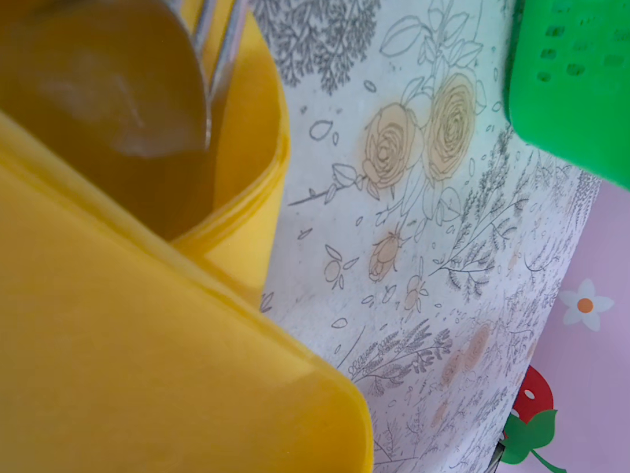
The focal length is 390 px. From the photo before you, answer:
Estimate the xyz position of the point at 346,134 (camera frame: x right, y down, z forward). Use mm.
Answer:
(10, -28, 122)

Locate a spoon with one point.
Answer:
(84, 81)

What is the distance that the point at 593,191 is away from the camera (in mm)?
406

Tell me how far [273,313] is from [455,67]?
110mm

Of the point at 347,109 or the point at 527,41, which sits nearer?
the point at 347,109

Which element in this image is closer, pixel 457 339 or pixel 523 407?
pixel 457 339

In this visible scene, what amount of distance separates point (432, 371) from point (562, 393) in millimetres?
407

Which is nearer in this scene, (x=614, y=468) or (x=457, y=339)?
(x=457, y=339)

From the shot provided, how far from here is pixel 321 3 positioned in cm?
10.3

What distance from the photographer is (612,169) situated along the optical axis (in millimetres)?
151

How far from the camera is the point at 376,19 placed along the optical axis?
0.12m

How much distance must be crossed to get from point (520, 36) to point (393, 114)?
7.9cm

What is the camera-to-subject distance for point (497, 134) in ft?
0.64

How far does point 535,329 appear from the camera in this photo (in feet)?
1.40

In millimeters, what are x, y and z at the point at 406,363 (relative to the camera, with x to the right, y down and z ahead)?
(50, 65, 201)

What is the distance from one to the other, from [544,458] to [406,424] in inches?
17.54

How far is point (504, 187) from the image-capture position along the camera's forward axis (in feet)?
0.73

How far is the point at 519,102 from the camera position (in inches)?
6.90
